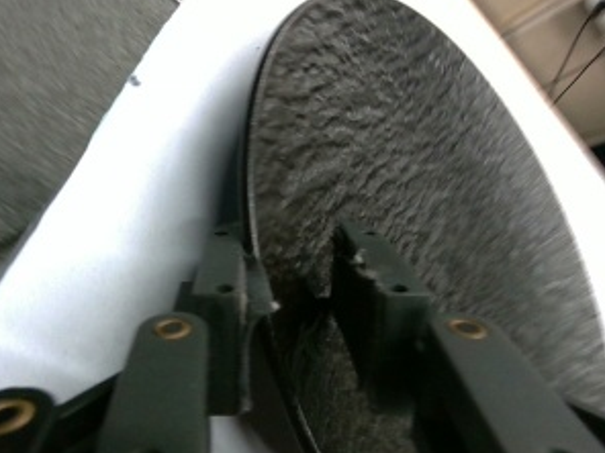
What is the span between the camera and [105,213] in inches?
3.57

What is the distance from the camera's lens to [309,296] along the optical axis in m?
0.096

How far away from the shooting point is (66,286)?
0.263 feet

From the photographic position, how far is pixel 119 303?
0.285 ft

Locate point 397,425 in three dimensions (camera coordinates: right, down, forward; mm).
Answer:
(22, 46, 104)

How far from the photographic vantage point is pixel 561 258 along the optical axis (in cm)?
22.8

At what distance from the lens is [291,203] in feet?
0.333

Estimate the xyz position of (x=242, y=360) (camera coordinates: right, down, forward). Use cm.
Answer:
(-1.0, 2.1, 7.0)

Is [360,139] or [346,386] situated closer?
[346,386]

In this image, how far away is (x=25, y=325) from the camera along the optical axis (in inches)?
2.88

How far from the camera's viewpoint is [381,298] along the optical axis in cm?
7.1

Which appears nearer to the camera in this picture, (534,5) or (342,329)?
(342,329)

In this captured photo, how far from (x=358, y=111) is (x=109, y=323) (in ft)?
0.338

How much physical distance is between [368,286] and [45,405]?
5.0 centimetres

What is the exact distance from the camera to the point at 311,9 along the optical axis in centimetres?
12.7

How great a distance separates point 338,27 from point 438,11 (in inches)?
7.45

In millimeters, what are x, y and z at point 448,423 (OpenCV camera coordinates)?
(20, 27, 63)

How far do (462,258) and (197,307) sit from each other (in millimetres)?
140

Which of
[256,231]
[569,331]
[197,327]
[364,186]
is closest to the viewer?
[197,327]

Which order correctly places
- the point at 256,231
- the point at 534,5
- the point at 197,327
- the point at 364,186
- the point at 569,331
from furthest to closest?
the point at 534,5
the point at 569,331
the point at 364,186
the point at 256,231
the point at 197,327

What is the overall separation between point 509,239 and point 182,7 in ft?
0.546

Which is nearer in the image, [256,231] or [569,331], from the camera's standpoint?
[256,231]

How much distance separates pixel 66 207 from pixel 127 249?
1.5 centimetres
